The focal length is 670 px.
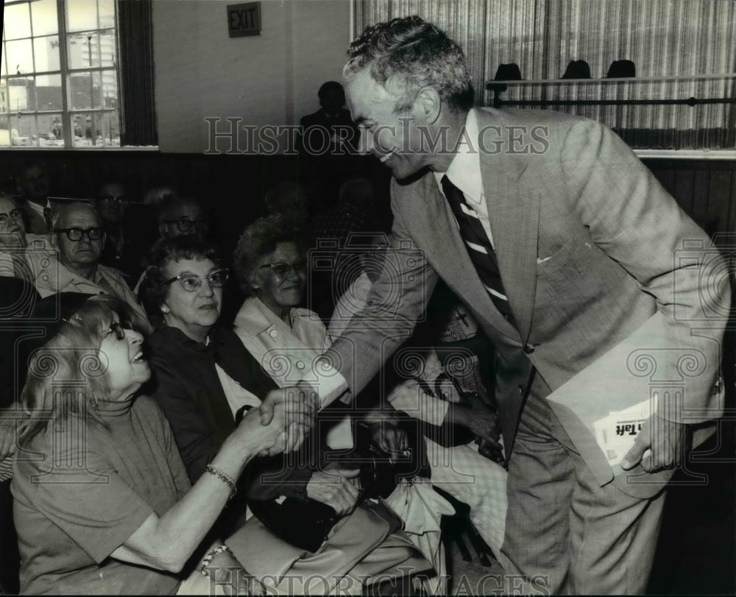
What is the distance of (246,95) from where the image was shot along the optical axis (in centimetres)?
260

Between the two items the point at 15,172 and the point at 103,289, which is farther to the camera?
the point at 15,172

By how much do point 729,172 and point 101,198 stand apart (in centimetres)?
345

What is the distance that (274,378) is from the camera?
2.09 metres

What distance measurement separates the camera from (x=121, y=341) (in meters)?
1.43

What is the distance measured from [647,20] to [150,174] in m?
3.13

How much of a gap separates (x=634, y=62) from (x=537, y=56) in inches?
23.6

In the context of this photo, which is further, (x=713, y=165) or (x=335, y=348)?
(x=713, y=165)

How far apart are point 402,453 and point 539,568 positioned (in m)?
0.63

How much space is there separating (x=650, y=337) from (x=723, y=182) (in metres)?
3.14

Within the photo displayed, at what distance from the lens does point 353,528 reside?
5.38 feet

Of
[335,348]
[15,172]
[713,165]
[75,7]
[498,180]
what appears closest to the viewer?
[498,180]

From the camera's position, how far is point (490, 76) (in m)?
4.29

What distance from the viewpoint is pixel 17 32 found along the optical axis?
81.7 inches

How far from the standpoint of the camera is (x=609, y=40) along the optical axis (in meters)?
4.27

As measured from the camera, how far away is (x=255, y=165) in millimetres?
3879

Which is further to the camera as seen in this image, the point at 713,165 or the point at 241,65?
the point at 713,165

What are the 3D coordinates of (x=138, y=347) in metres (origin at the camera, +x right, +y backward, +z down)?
(-0.49, -1.45, 0.10)

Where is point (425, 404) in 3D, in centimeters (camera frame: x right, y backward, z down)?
(20, -233, 37)

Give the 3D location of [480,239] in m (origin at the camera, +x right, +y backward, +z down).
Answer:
(0.24, -1.41, -0.12)

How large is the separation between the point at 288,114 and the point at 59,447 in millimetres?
1964

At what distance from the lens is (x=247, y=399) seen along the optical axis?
193 centimetres

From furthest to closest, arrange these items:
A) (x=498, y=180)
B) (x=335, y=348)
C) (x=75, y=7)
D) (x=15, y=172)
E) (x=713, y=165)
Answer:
(x=713, y=165) → (x=15, y=172) → (x=75, y=7) → (x=335, y=348) → (x=498, y=180)
